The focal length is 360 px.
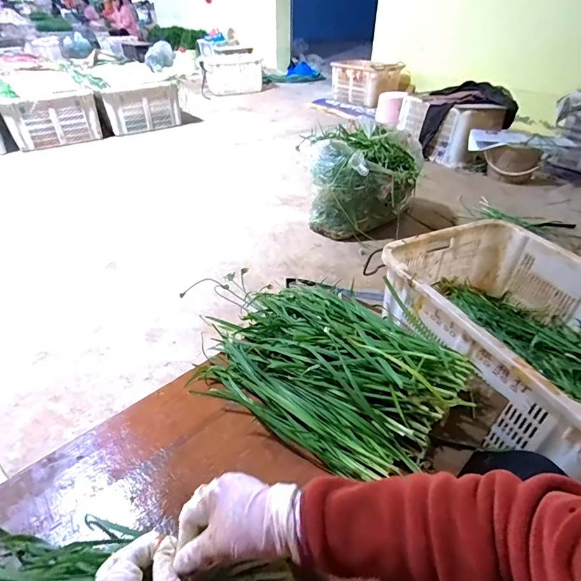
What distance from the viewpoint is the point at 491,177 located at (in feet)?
7.709

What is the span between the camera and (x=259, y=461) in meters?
0.549

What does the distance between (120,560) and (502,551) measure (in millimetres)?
331

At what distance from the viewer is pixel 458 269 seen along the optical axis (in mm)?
1187

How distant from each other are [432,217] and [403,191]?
364mm

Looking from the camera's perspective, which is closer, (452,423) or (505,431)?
(452,423)

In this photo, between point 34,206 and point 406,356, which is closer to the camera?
point 406,356

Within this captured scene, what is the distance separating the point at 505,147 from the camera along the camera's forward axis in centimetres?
216.8

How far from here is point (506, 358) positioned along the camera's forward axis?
0.685m

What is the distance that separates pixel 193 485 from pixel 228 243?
1.309 metres

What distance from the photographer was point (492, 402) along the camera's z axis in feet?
2.048

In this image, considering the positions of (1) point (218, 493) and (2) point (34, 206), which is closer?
(1) point (218, 493)

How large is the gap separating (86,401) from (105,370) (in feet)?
0.366

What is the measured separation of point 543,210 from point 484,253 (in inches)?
55.38

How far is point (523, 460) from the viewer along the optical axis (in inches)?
18.65

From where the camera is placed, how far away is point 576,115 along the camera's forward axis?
6.865 feet

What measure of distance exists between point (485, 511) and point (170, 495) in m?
0.393

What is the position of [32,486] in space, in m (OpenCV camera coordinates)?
(-0.370, 0.281, 0.522)

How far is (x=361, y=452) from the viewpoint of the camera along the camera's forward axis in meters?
0.525

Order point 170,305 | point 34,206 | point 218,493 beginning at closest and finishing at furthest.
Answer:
point 218,493
point 170,305
point 34,206

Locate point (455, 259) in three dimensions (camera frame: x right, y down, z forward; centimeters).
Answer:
(52.1, -9.9, 115.1)

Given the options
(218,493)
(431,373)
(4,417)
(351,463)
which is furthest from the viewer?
(4,417)

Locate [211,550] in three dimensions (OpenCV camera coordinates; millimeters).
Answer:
(-72, 237, 333)
